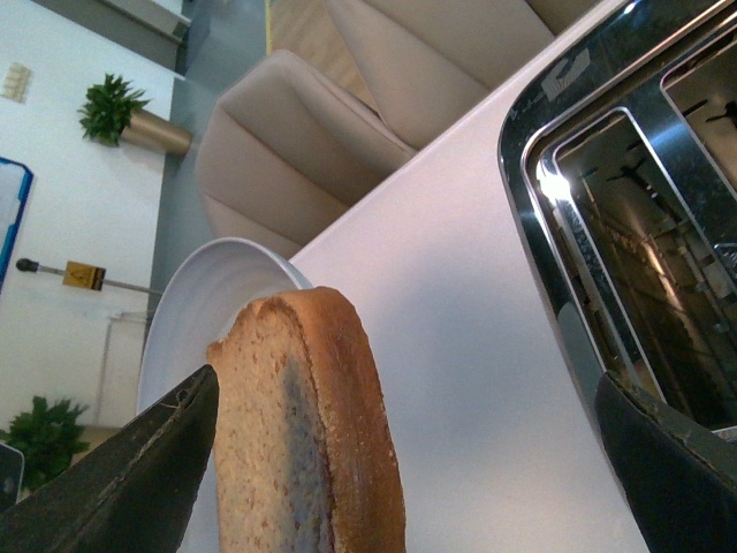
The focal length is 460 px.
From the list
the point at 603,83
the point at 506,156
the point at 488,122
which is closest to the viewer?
the point at 603,83

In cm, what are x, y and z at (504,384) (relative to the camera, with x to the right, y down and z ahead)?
(13.0, 9.8, 43.6)

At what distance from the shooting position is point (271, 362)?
0.450ft

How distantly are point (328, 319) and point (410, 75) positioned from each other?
59.8 centimetres

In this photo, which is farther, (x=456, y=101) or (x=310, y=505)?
(x=456, y=101)

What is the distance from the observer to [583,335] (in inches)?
7.85

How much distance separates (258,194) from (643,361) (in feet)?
2.49

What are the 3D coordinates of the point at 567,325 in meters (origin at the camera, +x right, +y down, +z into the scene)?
(0.090, 0.020, 0.207)

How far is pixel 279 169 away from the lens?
2.681 feet

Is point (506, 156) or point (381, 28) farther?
point (381, 28)

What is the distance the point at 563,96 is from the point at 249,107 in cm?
60.7

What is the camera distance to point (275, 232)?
0.90m

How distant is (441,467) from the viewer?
464 mm

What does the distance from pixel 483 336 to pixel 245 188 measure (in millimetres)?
553

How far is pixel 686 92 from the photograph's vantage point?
20.5cm

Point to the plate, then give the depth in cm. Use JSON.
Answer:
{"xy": [196, 301], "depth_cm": 25.0}

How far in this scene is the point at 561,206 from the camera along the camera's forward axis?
225mm

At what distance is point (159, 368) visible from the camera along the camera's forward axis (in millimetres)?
275
